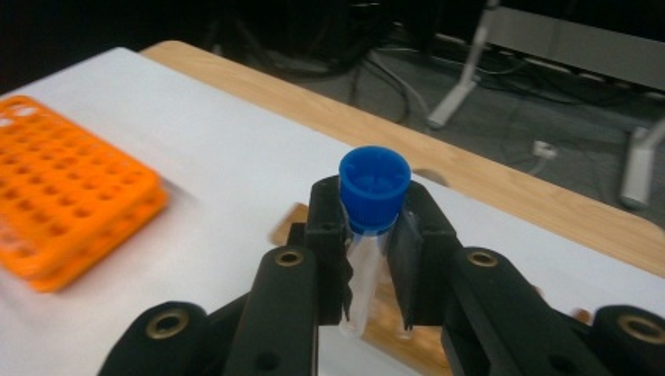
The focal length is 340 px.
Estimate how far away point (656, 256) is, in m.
0.344
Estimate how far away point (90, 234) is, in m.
0.272
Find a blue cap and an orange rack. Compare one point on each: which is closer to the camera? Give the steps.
Blue cap: at (375, 171), depth ≈ 8.2 cm
Orange rack: at (82, 195), depth ≈ 29.2 cm
Compare the depths: 8.2 < 29.2
Closer to the camera: blue cap
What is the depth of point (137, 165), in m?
0.316
